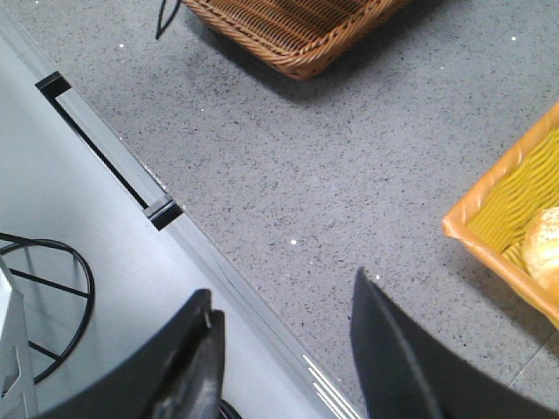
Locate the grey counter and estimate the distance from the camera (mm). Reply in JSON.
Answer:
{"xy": [331, 183], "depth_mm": 384}

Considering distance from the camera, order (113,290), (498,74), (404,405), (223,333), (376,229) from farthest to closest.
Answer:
(113,290) > (498,74) > (376,229) > (223,333) > (404,405)

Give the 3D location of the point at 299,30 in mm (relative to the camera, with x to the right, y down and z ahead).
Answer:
(25, -185, 475)

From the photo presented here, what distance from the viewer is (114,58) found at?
51.0 cm

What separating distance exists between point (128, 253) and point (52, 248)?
259 mm

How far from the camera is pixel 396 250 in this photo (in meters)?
0.34

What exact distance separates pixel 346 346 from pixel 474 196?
13.6 centimetres

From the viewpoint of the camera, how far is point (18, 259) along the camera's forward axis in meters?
1.37

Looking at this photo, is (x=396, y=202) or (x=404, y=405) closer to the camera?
(x=404, y=405)

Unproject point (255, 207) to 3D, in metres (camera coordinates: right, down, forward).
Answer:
(-0.019, 0.007, 0.382)

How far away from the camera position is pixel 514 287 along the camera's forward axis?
253 millimetres

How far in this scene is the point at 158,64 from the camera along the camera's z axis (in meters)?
0.49

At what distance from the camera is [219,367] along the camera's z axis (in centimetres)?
10.8

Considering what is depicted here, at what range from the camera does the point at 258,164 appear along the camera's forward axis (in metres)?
0.41

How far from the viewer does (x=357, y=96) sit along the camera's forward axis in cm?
43.2

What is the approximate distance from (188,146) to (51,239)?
117.5 cm

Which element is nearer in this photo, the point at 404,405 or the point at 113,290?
the point at 404,405

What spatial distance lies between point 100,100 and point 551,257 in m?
0.44
